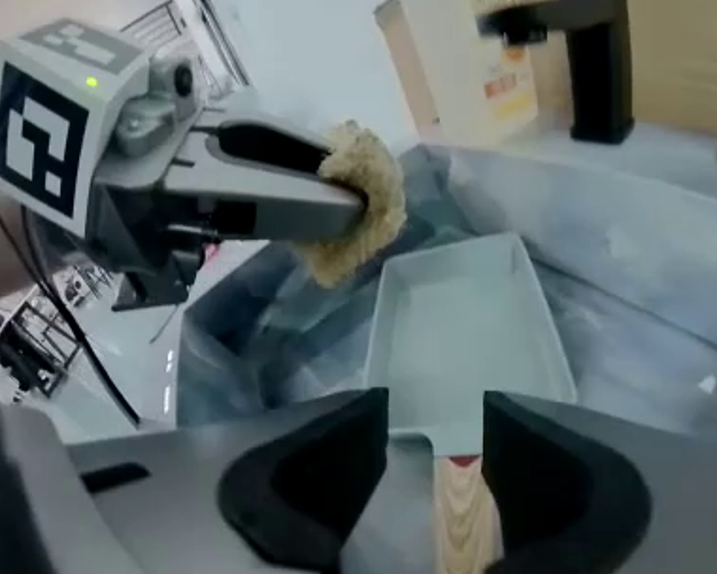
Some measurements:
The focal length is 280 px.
Prompt: Say which is more distant from the camera: pixel (397, 437) or the pale grey rectangular pan at (468, 323).
Response: the pale grey rectangular pan at (468, 323)

Prompt: What's the distance from my viewpoint to pixel (676, 354)?
Response: Around 13.9 centimetres.

Prompt: Next: pixel (342, 418) or pixel (683, 376), which is closer to the camera?
Response: Should be pixel (342, 418).

Prompt: the depth at pixel (425, 478)?
Response: About 19.7 centimetres.

Prompt: Which is closest to the camera between pixel (210, 331) and pixel (685, 119)?
Response: Pixel (685, 119).

Prompt: How far off is pixel (683, 376) from the pale grey rectangular pan at (468, 323)?
Response: Around 20.1 centimetres.

